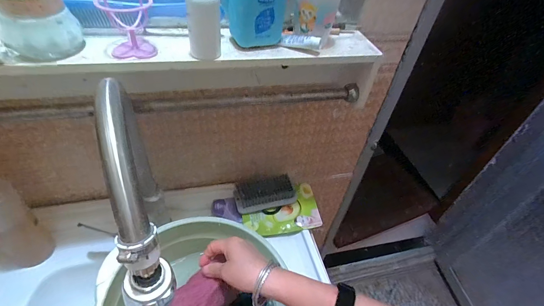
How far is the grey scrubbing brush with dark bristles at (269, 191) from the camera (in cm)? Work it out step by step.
Edge pixels: (234, 200), (294, 186)
True size ≈ 13.6 cm
Size in the image = sqrt((294 - 234)^2 + (200 - 186)^2) = 62 px
Focal length ≈ 290 px
Depth = focal length * true size / size in the image = 290 * 13.6 / 62 = 63.6 cm
